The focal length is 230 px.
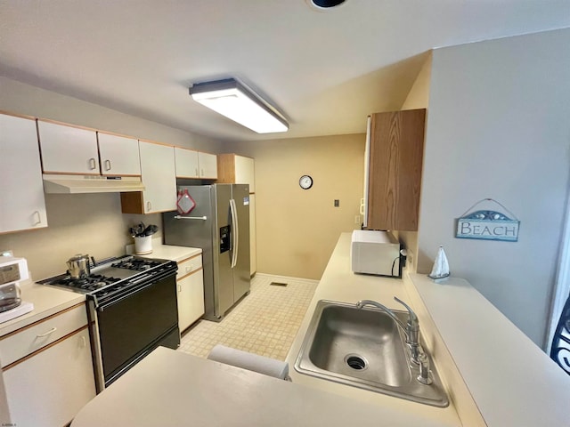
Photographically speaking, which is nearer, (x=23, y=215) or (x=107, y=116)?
(x=23, y=215)

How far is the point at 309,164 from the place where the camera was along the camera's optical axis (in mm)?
3713

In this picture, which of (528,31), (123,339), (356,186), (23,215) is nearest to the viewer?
(528,31)

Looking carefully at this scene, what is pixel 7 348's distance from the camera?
124cm

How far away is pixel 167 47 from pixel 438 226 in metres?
1.88

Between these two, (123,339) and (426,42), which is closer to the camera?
(426,42)

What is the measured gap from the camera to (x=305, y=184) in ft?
12.4

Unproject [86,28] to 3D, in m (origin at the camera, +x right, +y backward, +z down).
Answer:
(-0.95, -1.09, -0.88)

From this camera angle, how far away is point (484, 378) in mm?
723

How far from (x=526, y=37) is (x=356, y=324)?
5.95 feet

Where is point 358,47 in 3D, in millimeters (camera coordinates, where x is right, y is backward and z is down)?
(411, -1277, -929)

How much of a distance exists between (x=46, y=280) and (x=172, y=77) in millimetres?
1876

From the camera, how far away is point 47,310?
140 centimetres

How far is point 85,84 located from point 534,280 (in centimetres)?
323

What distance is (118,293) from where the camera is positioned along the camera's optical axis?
172 centimetres

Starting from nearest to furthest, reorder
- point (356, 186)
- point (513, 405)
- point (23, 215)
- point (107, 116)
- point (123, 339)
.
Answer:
point (513, 405)
point (23, 215)
point (123, 339)
point (107, 116)
point (356, 186)

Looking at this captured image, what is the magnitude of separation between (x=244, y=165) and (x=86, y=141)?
208 cm

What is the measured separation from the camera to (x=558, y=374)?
0.72 m

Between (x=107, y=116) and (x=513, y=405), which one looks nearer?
(x=513, y=405)

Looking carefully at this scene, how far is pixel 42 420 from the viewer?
1.38 meters

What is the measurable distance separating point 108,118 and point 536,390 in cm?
328

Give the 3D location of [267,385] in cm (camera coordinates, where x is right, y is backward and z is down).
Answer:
(-5, -65, 49)

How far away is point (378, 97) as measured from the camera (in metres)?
2.01
